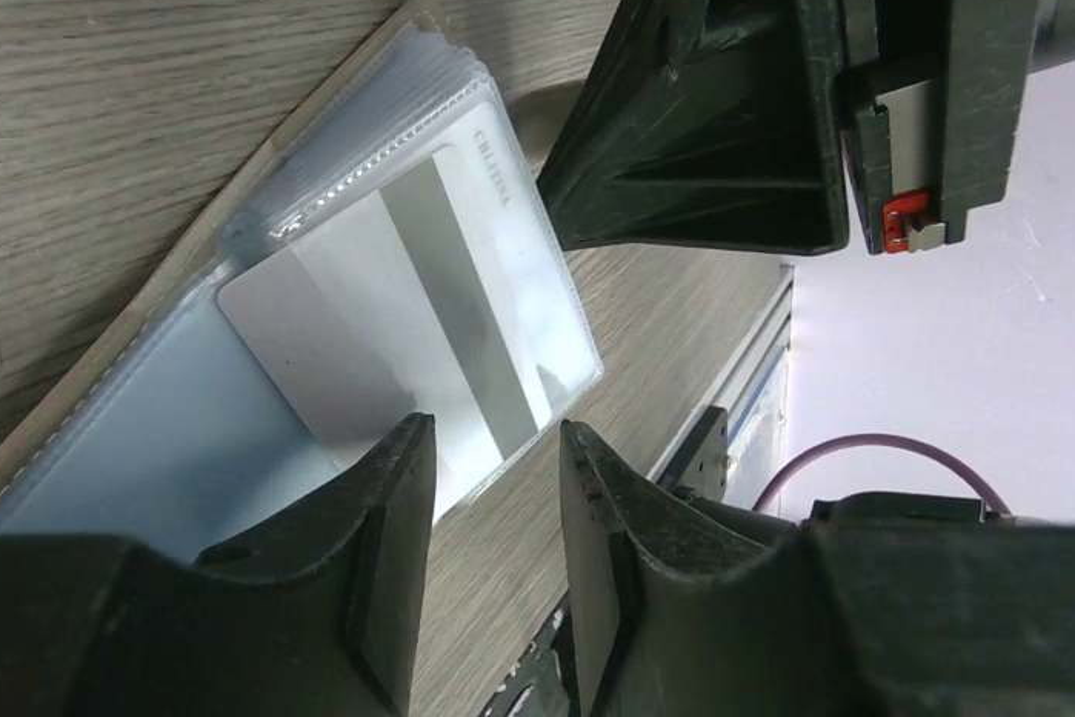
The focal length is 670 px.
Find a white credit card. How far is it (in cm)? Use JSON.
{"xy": [372, 316], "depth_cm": 13.1}
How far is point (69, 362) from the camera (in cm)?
10.6
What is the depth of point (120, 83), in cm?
10.5
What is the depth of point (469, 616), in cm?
21.6
